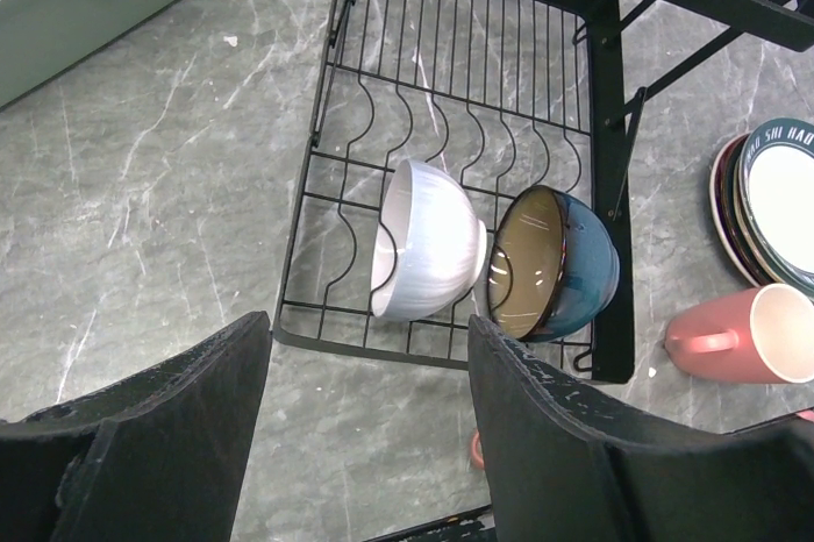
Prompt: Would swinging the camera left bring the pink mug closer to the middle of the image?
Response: no

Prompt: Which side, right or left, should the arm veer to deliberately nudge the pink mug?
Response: right

